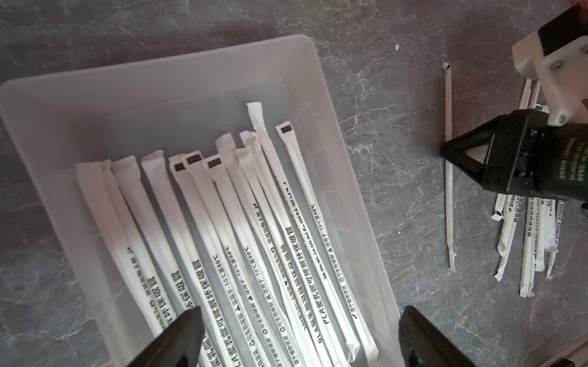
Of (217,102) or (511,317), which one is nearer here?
(217,102)

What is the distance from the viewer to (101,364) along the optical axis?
16.2 centimetres

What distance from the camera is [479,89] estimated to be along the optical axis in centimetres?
33.2

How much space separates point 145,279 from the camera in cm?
16.1

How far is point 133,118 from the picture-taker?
0.580ft

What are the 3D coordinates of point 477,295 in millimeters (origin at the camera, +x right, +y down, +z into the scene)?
(244, 140, 304)

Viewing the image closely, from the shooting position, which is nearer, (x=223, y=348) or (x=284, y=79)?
(x=223, y=348)

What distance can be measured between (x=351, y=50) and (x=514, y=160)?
18.2 cm

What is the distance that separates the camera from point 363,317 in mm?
231

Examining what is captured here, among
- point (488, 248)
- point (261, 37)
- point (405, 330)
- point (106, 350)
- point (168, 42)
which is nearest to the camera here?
point (405, 330)

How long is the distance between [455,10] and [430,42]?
0.078 m

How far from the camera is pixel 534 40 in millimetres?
212

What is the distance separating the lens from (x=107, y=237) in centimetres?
15.4

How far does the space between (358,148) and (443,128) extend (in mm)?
138

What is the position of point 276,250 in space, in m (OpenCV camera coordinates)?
(-0.015, 0.054, 0.200)

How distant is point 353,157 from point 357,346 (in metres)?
0.175

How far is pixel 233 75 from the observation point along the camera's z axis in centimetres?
18.8

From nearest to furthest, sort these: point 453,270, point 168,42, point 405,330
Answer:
point 405,330, point 168,42, point 453,270

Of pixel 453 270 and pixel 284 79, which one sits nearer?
pixel 284 79

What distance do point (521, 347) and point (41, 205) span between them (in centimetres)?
57.1

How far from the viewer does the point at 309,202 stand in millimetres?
215

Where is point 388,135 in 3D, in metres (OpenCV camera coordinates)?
(0.109, -0.052, 0.266)

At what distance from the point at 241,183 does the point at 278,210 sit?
0.125 ft
